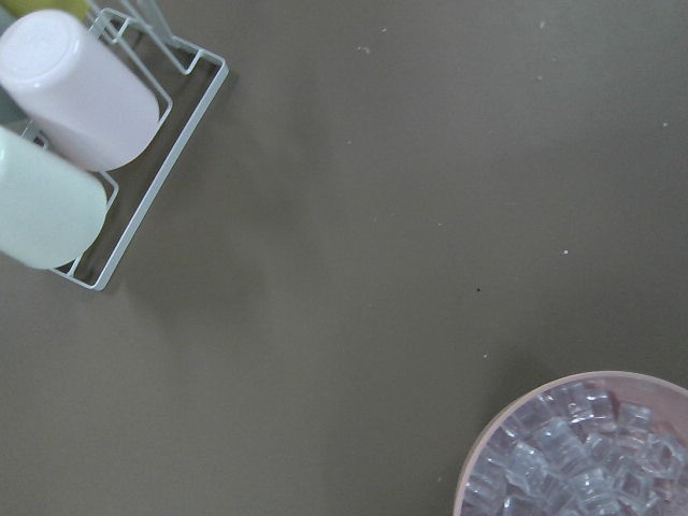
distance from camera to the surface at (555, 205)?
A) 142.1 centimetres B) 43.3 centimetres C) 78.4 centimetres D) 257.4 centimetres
B
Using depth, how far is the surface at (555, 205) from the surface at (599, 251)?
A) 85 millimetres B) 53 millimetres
B
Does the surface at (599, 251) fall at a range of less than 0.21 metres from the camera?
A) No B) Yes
A
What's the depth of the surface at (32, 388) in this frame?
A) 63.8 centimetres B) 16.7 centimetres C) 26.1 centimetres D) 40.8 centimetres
D
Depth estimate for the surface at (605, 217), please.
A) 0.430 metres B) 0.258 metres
A
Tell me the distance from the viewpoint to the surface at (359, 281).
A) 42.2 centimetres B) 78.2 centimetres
A
